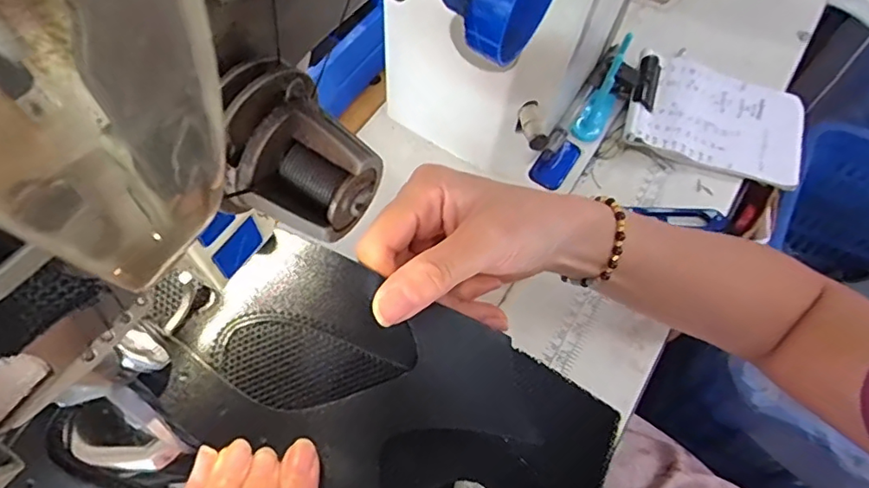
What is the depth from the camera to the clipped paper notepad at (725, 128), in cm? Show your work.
Opposite edges: (628, 104), (800, 160)
Physical size across the line of sight ~ 15.8 cm
Size in the image = sqrt((800 - 628)**2 + (160 - 104)**2) = 181 px
Focal length ~ 560 px
Depth = focal length * physical size / size in the image = 560 * 15.8 / 181 = 48.9 cm
